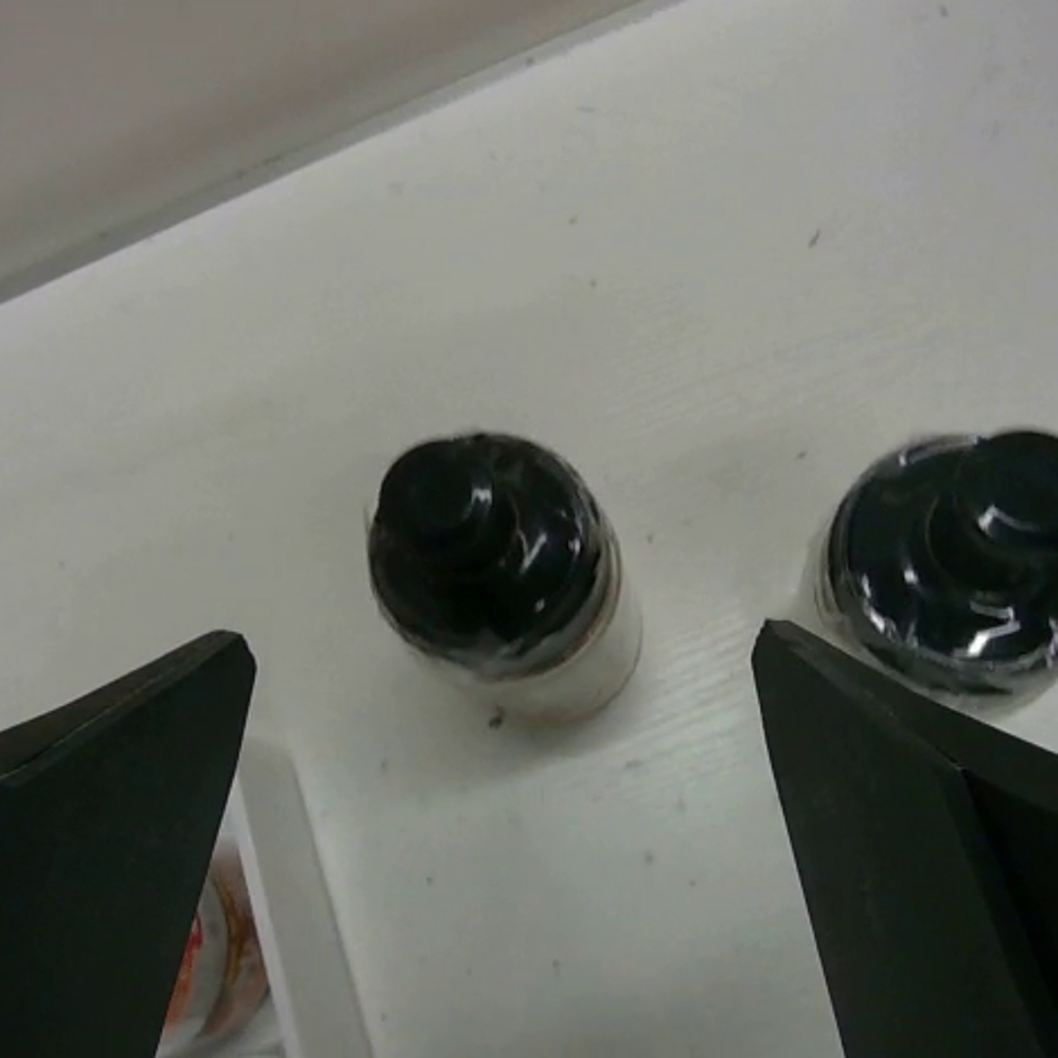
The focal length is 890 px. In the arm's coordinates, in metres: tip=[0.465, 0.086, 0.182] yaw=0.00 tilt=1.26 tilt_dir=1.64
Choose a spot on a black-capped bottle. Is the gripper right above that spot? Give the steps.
Black-capped bottle: pixel (497, 576)
Going straight down, the gripper lands at: (620, 763)
Gap right in the picture ≈ -0.011 m
Gap up in the picture ≈ 0.027 m
Picture right, in the arm's axes = (cos(yaw), sin(yaw)) = (cos(0.00), sin(0.00)) = (1.000, 0.000)
Picture up, in the arm's axes = (-sin(yaw), cos(yaw)) = (0.000, 1.000)
Move = gap right × picture right + gap up × picture up = -0.011 × (1.000, 0.000) + 0.027 × (0.000, 1.000) = (-0.011, 0.027) m
Goal = tip + move = (0.465, 0.086) + (-0.011, 0.027) = (0.454, 0.113) m
Distance to move = √((-0.011)² + 0.027²) = 0.029 m
Lined up (within 0.02 m)? 0.029 ≥ 0.02, so no
